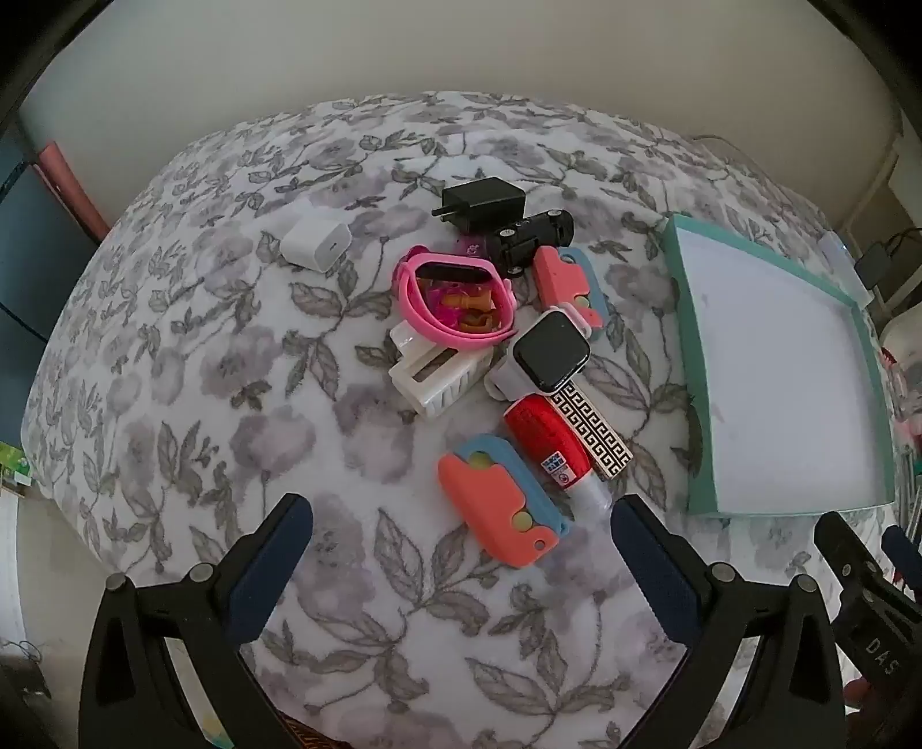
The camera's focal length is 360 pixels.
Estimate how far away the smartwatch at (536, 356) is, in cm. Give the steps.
True size: about 3.3 cm
Opposite edges: (518, 334), (562, 387)
Apparent size = sqrt((562 - 518)^2 + (387 - 334)^2) = 69 px
Distance = focal length * true size / apparent size = 360 * 3.3 / 69 = 17.2 cm
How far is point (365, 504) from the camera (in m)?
0.184
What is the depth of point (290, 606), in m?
0.161
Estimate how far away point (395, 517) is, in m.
0.181
